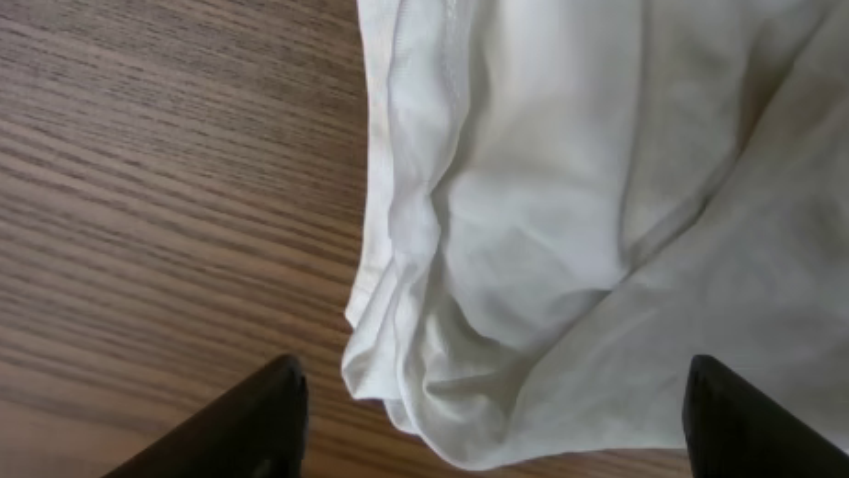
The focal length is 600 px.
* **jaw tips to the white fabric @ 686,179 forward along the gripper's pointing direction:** 0.066 m
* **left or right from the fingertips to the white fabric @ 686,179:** Right
